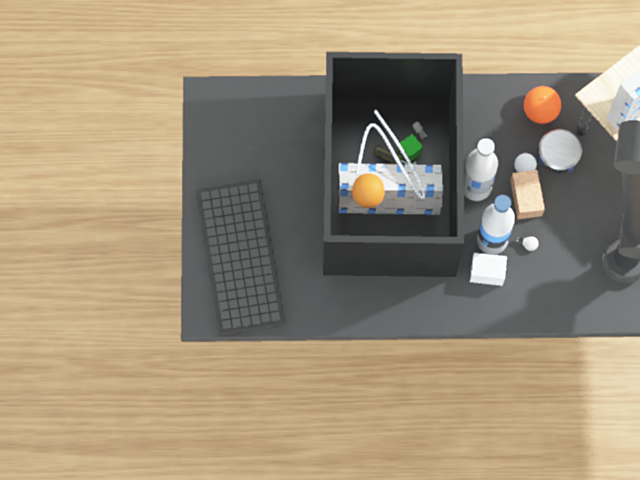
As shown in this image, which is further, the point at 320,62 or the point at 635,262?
the point at 320,62

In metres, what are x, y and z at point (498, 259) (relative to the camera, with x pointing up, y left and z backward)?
(-0.038, -0.345, -3.889)

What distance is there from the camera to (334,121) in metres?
4.022

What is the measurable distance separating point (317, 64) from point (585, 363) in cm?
97.0

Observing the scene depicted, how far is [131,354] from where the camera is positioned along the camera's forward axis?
4.662m

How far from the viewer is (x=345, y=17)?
16.135ft

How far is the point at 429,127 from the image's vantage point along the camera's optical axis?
401.9 centimetres

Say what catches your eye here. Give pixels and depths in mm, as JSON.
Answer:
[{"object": "cube", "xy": [411, 147], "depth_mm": 3970}, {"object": "bottle", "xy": [496, 226], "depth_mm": 3796}]

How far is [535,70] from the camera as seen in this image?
16.004 feet

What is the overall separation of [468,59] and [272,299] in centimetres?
122.1

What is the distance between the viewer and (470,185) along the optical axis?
3906mm

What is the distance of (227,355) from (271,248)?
78.2 cm

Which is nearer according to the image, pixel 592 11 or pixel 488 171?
pixel 488 171

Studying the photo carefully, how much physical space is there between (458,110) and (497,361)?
1021mm

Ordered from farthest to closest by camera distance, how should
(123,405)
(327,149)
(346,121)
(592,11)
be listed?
(592,11), (123,405), (346,121), (327,149)

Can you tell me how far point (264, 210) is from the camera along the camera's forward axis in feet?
12.973

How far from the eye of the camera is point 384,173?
3.855 m

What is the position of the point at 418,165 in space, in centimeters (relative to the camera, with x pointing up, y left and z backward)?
(14.3, -19.0, -387.3)
